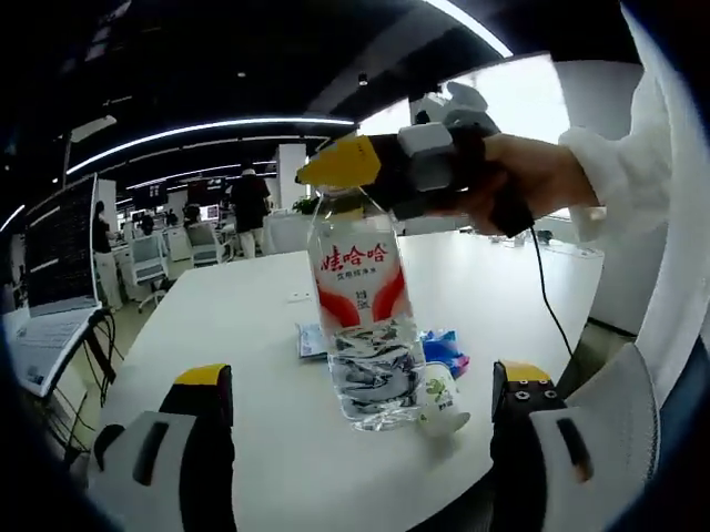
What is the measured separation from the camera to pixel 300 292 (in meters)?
0.67

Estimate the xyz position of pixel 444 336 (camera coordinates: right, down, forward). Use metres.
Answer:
(0.137, 0.121, 0.360)

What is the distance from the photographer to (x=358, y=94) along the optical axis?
3282 millimetres

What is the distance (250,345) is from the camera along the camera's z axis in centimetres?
40.6

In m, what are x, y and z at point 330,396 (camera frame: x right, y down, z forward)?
(-0.045, 0.188, 0.291)

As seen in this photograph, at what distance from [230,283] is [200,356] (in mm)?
445

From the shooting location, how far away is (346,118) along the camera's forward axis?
167.16 inches

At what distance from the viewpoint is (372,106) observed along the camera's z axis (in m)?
3.76

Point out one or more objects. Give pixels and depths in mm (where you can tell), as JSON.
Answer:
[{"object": "flat packet", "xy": [310, 338], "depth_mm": 413}, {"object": "small white bottle", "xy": [439, 395], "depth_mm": 218}, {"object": "laptop", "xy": [49, 288]}, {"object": "clear water bottle", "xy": [361, 323]}, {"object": "white table", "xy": [221, 323], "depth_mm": 481}, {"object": "blue packet", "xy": [446, 350], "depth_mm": 346}]

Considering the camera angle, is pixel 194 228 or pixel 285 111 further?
pixel 285 111

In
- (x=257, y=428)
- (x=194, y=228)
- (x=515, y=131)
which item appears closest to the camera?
(x=257, y=428)

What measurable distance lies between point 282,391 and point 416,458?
0.21 meters

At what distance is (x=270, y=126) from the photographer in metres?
4.32

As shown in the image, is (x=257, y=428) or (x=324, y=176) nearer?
(x=324, y=176)

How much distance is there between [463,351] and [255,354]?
1.237 feet

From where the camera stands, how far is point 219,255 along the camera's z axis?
249.5 cm

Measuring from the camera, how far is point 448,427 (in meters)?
0.20

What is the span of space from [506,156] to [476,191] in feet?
0.13
